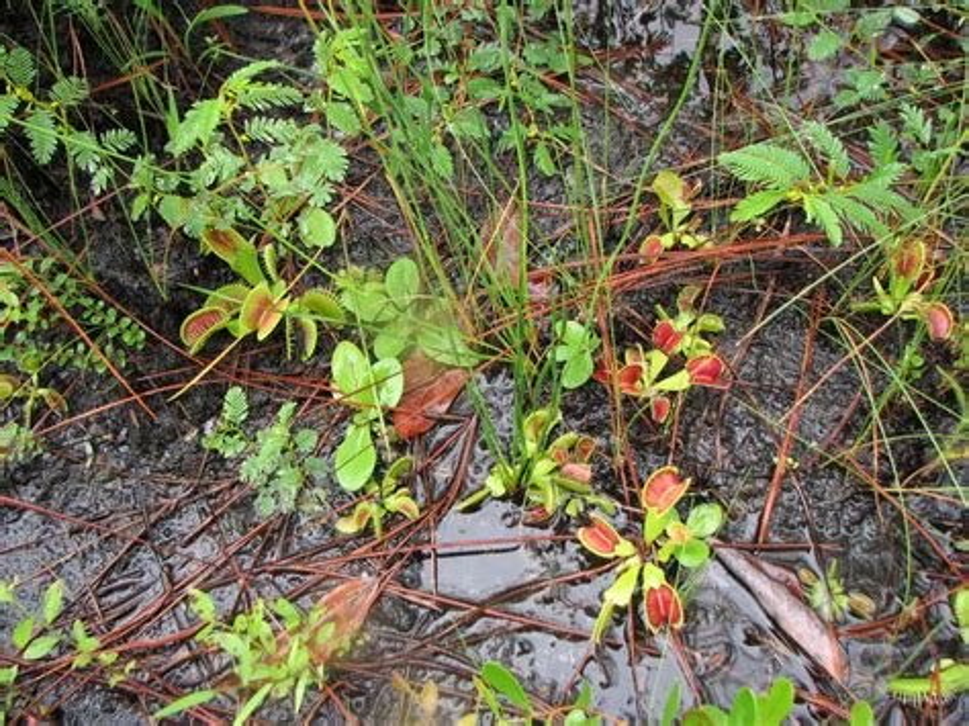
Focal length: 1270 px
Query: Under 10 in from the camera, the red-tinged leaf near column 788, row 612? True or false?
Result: False.
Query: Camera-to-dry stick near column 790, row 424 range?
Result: About 27.7 in.
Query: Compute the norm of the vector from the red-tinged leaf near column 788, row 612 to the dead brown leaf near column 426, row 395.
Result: About 9.0 in.
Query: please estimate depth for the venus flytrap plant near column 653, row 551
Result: About 26.3 in.
